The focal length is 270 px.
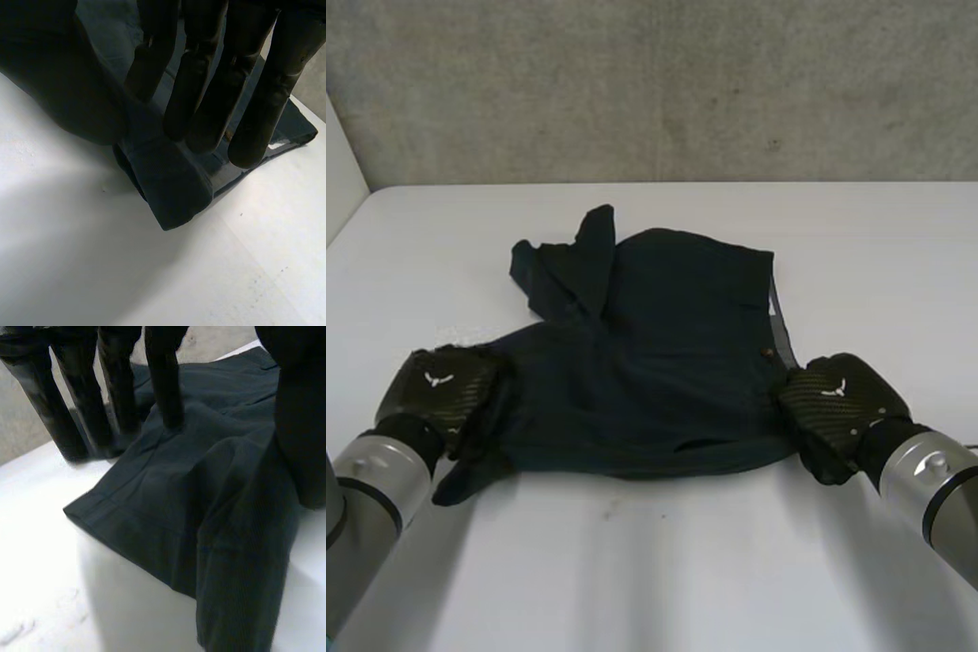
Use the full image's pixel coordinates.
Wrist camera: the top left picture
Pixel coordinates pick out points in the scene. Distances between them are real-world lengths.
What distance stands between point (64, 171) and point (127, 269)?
76 mm

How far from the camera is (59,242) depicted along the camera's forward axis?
0.143 m

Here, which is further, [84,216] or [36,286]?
[84,216]

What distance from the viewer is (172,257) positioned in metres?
0.165

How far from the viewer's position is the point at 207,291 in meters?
0.159

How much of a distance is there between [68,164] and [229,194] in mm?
136

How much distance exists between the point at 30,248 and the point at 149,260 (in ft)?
0.210

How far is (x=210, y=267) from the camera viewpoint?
17.2 cm

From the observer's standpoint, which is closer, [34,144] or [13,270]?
[13,270]

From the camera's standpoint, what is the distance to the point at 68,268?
13.6 centimetres

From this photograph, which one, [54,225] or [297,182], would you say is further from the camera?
[297,182]

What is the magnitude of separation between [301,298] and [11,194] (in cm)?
20.2

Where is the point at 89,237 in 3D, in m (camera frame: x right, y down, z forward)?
(-0.041, 0.043, 0.152)

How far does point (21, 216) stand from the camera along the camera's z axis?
0.145 meters

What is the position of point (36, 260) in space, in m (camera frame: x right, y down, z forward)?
(-0.063, 0.048, 0.133)

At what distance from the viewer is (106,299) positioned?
13.3 cm

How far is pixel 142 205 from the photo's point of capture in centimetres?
18.4
